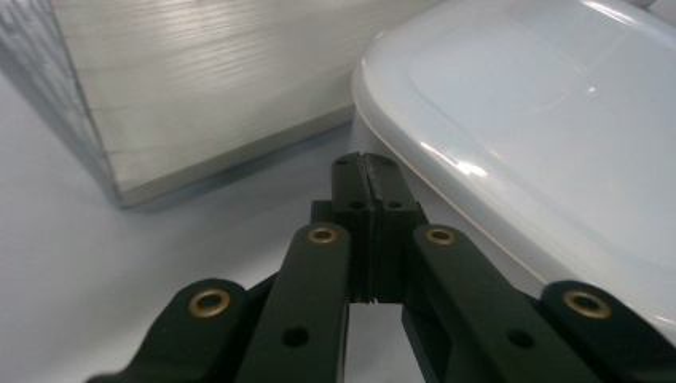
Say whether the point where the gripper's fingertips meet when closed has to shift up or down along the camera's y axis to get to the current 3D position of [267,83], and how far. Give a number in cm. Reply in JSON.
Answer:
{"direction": "up", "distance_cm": 5.1}

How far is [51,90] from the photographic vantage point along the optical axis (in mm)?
155

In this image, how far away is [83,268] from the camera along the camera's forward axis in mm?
118

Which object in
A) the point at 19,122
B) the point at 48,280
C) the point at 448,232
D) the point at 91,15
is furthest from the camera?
the point at 91,15

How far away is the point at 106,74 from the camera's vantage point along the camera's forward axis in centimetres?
14.8

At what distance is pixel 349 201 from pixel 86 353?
9.4 centimetres

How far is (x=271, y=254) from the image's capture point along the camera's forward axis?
13.0cm

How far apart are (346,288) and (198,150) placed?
93 mm

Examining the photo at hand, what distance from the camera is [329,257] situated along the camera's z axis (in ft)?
0.231

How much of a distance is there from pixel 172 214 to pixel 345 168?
7.2cm

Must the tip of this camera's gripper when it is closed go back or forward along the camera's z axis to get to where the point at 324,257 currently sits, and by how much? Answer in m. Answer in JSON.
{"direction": "back", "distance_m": 0.041}

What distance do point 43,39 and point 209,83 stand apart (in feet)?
0.285

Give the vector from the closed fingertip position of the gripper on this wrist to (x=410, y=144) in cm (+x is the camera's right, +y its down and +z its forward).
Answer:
(1.7, -2.0, 1.9)

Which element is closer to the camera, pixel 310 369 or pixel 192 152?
pixel 310 369

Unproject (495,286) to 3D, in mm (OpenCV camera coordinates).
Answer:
(28, 17, 62)

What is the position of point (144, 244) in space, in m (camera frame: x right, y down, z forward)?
(-0.070, 0.019, 0.125)

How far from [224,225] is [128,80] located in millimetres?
77

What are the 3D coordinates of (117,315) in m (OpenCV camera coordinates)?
(-0.072, 0.040, 0.112)

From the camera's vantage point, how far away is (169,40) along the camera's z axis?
164 millimetres

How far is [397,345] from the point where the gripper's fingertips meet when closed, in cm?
5.2

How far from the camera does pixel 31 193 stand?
129 mm

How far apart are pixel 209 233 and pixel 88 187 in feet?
0.170

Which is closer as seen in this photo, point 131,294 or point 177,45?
point 131,294

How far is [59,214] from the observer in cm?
12.7

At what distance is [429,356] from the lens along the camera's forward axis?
70 millimetres

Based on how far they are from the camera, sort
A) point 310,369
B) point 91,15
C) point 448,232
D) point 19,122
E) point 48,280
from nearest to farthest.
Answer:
1. point 310,369
2. point 448,232
3. point 48,280
4. point 19,122
5. point 91,15

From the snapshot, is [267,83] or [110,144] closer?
[110,144]
